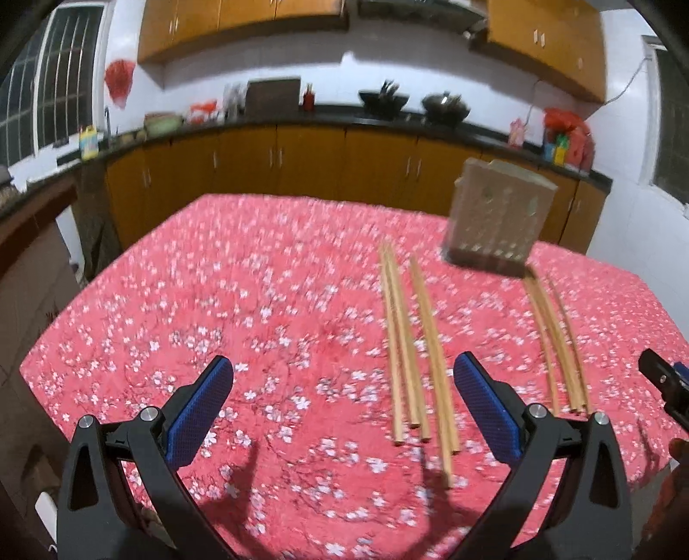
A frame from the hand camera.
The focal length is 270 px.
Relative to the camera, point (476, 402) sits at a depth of 8.7 cm.
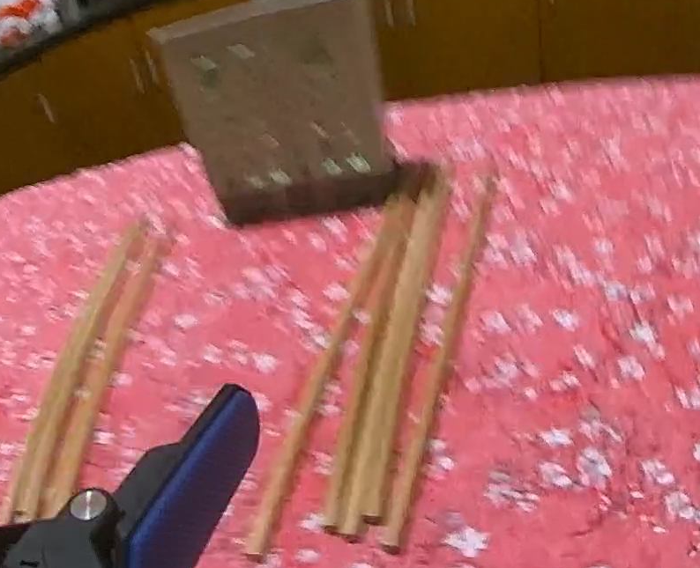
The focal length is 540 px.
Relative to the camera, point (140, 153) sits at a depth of 161.6 cm.
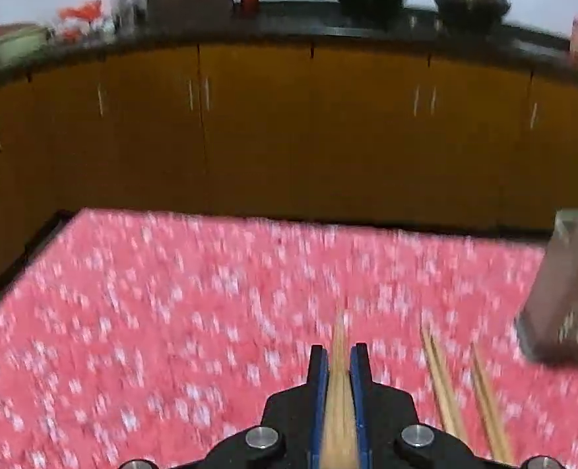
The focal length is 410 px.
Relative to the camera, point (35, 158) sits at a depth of 145.1 cm.
